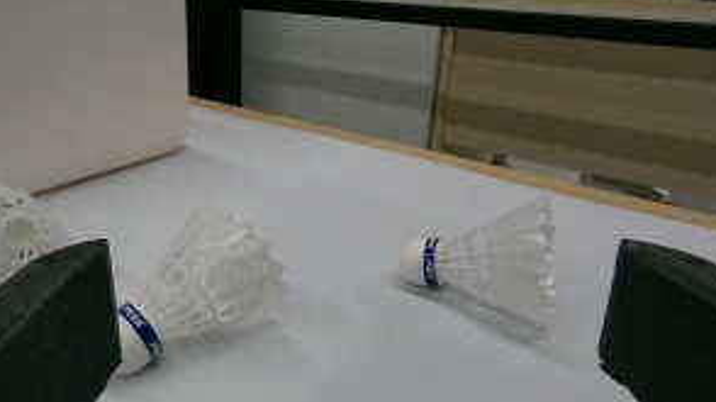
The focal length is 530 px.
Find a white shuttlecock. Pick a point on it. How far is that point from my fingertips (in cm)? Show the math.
Where the fingertips would meet: at (352, 256), depth ≈ 11.2 cm
White shuttlecock: at (493, 264), depth ≈ 24.7 cm
Ahead = object depth − fingertip depth = 24.7 − 11.2 = 13.5 cm
Right of the fingertips ≈ 7.6 cm
Down from the fingertips ≈ 1.2 cm
Total distance = √(ahead² + right² + down²) = √(13.5² + 7.6² + 1.2²) = 15.5 cm
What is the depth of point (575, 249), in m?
0.33
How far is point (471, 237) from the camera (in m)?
0.26
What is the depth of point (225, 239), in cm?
22.8
